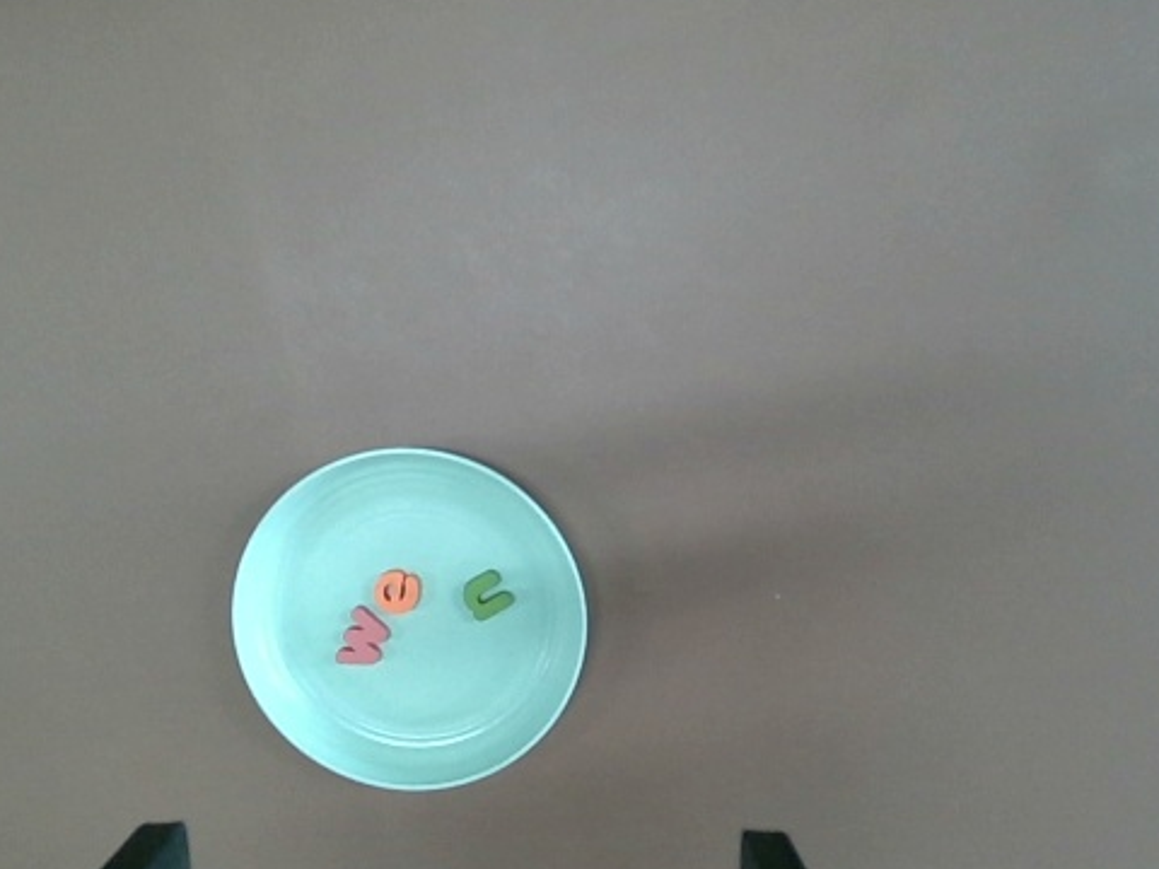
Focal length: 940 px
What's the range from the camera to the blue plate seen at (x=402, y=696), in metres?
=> approximately 0.549 metres
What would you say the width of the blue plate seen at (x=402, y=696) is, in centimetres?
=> approximately 19.8 centimetres
